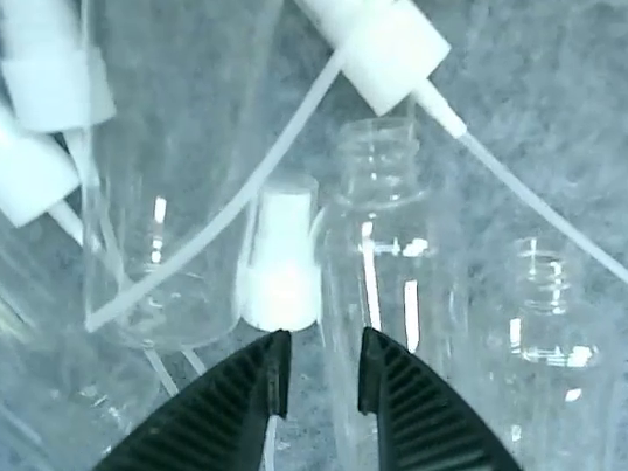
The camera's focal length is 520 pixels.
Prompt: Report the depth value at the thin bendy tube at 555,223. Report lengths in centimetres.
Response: 15.6 cm

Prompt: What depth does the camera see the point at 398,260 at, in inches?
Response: 6.4 in

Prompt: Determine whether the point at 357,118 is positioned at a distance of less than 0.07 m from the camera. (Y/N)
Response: N

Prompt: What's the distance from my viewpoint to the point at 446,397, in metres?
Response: 0.102 m

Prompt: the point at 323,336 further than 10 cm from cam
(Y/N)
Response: Y

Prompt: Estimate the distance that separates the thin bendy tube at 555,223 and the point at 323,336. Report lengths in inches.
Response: 3.2 in

